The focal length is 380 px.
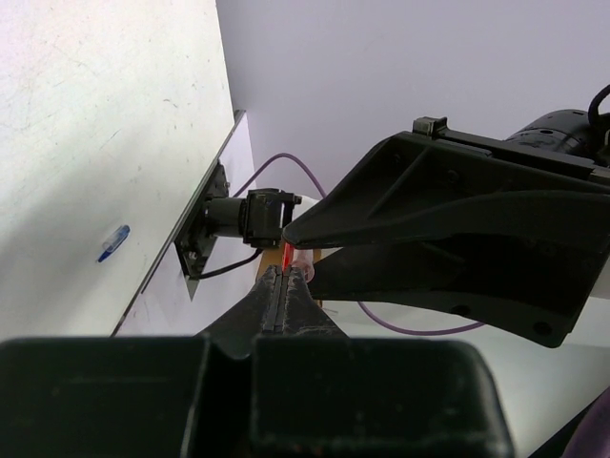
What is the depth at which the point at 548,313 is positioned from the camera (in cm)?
15.6

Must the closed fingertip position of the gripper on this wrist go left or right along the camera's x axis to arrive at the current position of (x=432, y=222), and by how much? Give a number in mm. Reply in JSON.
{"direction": "right", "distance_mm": 59}

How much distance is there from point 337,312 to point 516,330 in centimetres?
98.4

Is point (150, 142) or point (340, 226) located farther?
point (150, 142)

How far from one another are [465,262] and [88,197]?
0.995 ft

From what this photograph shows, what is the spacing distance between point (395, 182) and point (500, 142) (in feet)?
0.166

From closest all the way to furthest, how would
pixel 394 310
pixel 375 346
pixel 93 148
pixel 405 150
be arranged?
pixel 375 346
pixel 405 150
pixel 93 148
pixel 394 310

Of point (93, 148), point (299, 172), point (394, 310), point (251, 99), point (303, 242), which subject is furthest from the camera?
point (394, 310)

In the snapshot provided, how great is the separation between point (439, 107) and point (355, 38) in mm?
203

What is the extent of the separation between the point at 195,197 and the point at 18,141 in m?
0.303

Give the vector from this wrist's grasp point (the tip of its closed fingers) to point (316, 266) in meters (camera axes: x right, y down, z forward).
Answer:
(0.015, 0.000, 0.035)

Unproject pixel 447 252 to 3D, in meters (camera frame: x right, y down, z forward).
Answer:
(0.075, 0.010, 0.186)

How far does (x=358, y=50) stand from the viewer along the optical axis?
660 millimetres

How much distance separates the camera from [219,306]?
0.698 meters

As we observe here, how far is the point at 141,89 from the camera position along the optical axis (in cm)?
39.4

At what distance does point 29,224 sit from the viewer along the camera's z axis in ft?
0.865

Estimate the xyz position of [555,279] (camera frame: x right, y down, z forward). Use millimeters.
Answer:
(111, 20, 159)

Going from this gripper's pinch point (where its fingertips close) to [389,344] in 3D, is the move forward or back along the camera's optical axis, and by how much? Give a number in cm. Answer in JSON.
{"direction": "back", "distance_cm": 11.6}

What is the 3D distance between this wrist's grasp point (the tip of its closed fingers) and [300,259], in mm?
17

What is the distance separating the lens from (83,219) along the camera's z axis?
0.320 m

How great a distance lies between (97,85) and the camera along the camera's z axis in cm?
32.5

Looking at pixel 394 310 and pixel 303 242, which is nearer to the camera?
pixel 303 242

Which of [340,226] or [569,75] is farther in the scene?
[569,75]

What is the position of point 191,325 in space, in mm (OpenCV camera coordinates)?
(-163, 142, 569)

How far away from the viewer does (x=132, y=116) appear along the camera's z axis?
37.9cm

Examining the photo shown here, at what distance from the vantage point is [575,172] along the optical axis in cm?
14.6

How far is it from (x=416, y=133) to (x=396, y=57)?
1.798ft
